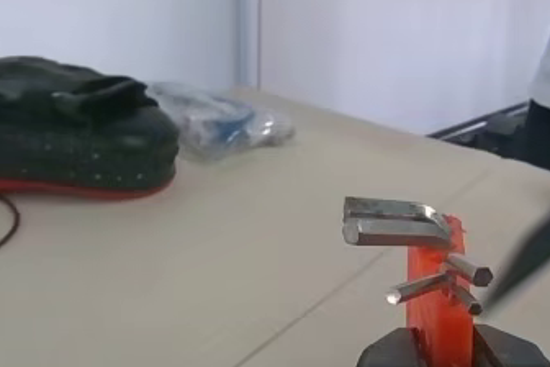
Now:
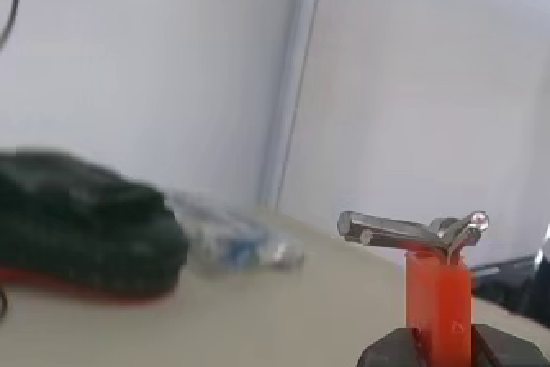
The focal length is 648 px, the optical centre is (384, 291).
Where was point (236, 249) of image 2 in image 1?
[225, 131]
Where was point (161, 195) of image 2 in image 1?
[141, 86]
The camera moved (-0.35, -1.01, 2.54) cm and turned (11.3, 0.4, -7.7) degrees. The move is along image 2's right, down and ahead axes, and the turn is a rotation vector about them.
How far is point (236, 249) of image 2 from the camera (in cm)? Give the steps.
Match in image 1: (225, 131)
Lens distortion: small
Without the rotation = (225, 131) rotated by (-11.3, -0.4, 7.7) degrees = (239, 242)
Disparity in y = 242 − 249 = -7 px, too small to triangulate
Depth ≈ 64.4 cm
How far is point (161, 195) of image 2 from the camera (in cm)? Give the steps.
Match in image 1: (141, 86)
Lens distortion: small
Without the rotation = (141, 86) rotated by (-11.3, -0.4, 7.7) degrees = (167, 190)
Disparity in x = 167 − 161 = 6 px, too small to triangulate
Depth ≈ 56.4 cm
